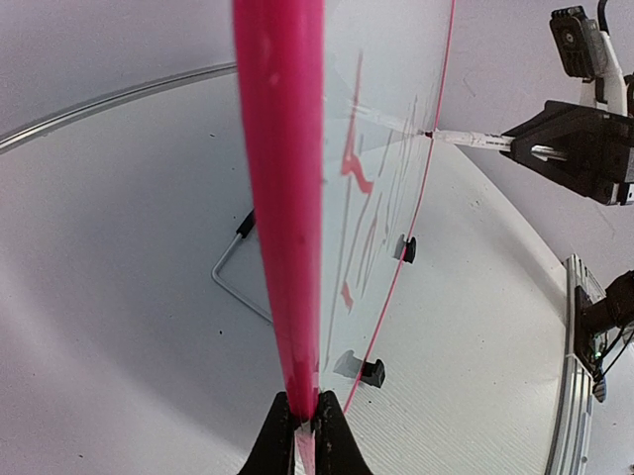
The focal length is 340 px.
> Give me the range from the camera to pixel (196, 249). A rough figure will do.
It's roughly 29 cm from the lens.
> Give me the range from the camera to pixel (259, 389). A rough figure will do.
It's roughly 24 cm from the lens.
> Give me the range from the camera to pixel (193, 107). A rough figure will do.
It's roughly 39 cm from the lens.
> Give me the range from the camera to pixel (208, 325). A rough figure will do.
It's roughly 25 cm from the lens.
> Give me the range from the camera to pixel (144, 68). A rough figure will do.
It's roughly 37 cm from the lens.
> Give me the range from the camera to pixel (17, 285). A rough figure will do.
It's roughly 20 cm from the lens.
